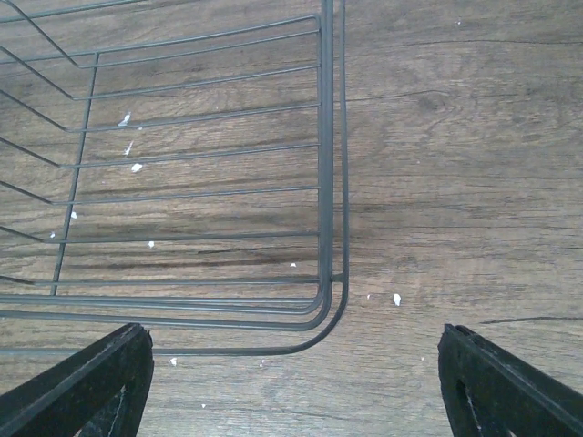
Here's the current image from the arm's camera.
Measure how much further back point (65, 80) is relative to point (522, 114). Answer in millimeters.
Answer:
about 83 millimeters
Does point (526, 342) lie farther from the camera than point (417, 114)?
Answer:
no
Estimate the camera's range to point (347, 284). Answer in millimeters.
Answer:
about 233 millimeters
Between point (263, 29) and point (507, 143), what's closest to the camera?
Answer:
point (507, 143)
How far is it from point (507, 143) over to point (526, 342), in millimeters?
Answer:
about 127 millimeters
